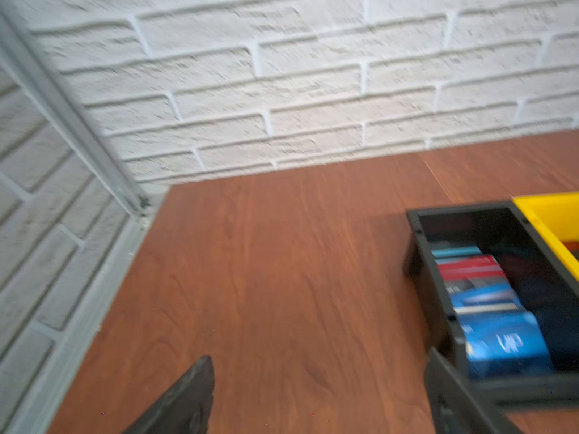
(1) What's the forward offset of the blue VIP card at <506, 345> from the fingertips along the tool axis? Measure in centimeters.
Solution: Estimated 9.9cm.
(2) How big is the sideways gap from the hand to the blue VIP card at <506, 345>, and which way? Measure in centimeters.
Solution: Roughly 18.4cm to the right for the blue VIP card at <506, 345>.
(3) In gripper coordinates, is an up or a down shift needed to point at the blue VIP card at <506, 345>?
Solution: To aim directly at the blue VIP card at <506, 345>, the end effector must shift, in its own frame, down.
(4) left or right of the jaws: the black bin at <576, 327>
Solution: I'd say right.
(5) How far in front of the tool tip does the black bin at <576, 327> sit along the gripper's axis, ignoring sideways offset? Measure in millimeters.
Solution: I'd say 83mm.
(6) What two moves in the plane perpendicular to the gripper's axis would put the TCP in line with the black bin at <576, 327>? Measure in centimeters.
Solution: The alignment correction needed for the black bin at <576, 327> in the gripper's frame is 21.9cm to the right and 7.6cm down.
